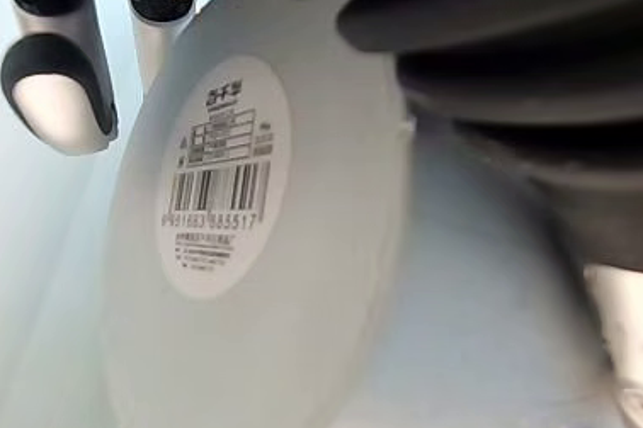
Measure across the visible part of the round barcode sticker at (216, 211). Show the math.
Real span ≈ 4.3 cm
Opposite edges: (199, 298), (248, 56)
Span in pixels = sqrt((248 - 199)^2 + (298 - 56)^2) = 247 px
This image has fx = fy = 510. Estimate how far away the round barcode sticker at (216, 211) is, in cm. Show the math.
Depth = focal length * real span / span in pixels = 510 * 4.3 / 247 = 8.9 cm
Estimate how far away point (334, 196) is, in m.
0.073
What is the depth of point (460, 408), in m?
0.072
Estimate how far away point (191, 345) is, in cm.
8.7
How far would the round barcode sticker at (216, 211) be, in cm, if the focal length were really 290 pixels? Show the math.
Depth = focal length * real span / span in pixels = 290 * 4.3 / 247 = 5.0 cm
